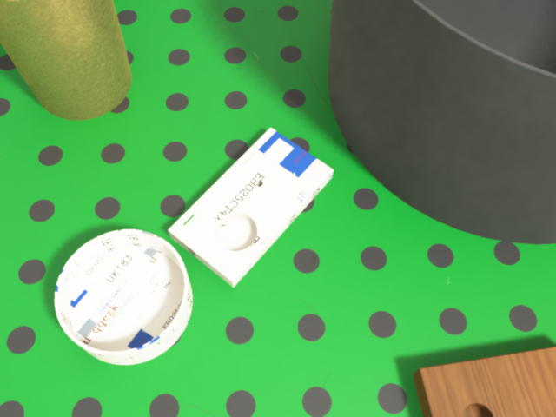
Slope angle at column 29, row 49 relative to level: 89°
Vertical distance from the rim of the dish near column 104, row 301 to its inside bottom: 2 centimetres
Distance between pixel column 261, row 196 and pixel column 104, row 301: 10 centimetres
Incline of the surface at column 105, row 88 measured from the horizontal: 87°
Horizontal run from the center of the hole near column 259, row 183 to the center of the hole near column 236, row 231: 3 centimetres
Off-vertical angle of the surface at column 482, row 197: 2°
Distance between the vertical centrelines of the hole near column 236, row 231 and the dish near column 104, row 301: 7 centimetres
